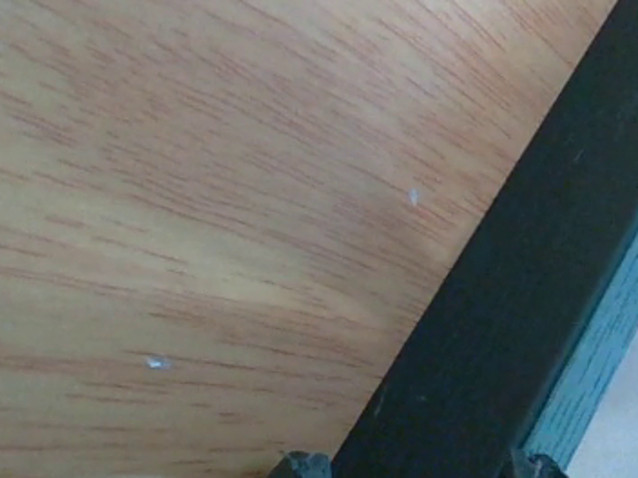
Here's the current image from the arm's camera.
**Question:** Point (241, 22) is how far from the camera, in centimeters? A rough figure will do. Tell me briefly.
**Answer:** In camera coordinates, point (241, 22) has a depth of 8 cm.

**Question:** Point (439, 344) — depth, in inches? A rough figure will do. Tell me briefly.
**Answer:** Looking through the camera, point (439, 344) is about 4 in away.

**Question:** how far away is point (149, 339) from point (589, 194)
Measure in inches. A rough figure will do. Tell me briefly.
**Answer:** The estimated distance from point (149, 339) to point (589, 194) is 3 in.

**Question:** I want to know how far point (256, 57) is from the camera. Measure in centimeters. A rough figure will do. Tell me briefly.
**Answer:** Along the camera's viewing axis, point (256, 57) is 8 cm out.

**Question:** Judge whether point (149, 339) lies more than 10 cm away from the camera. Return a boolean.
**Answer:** False

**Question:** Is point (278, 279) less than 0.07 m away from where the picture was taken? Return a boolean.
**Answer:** False

